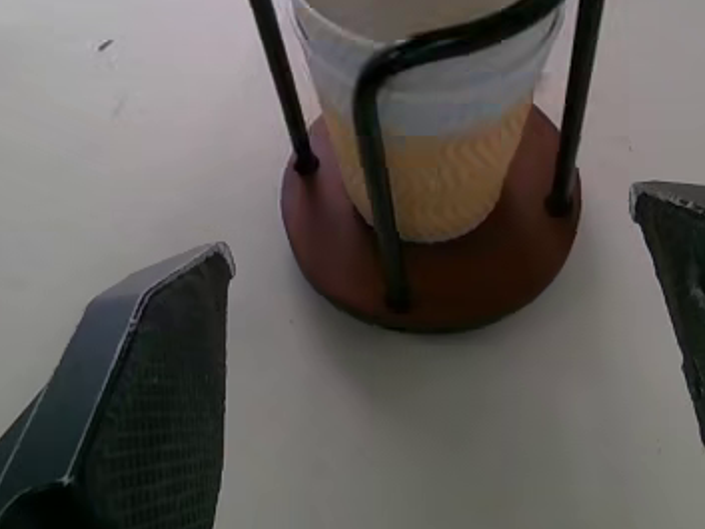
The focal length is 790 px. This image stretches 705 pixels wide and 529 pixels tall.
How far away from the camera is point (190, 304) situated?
0.09 m

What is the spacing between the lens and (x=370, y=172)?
187 mm

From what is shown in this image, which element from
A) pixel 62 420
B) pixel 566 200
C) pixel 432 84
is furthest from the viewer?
pixel 566 200

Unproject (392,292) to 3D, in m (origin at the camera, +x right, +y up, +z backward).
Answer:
(0.012, -0.008, -0.227)

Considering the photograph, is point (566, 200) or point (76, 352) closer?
point (76, 352)

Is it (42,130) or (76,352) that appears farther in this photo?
(42,130)

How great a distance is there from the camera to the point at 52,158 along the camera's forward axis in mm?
286

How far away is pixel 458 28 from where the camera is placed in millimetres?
155

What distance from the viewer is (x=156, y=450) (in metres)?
0.07

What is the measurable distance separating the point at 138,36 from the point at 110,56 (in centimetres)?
1.4

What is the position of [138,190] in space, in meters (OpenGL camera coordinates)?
(-0.075, 0.026, -0.278)

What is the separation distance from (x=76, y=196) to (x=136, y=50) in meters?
0.07

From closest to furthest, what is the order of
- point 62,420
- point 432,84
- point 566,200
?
1. point 62,420
2. point 432,84
3. point 566,200

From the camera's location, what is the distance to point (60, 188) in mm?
280

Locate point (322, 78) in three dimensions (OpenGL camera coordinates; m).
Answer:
(-0.007, 0.045, -0.187)

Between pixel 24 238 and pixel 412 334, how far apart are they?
0.452ft

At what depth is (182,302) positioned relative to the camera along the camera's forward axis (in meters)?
0.09

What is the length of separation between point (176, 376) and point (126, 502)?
16mm

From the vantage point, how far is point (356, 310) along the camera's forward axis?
0.24 meters

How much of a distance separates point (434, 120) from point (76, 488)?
13.9cm

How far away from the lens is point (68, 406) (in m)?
0.07

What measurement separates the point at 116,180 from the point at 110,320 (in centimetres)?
21.6

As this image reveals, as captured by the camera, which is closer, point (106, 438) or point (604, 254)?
point (106, 438)
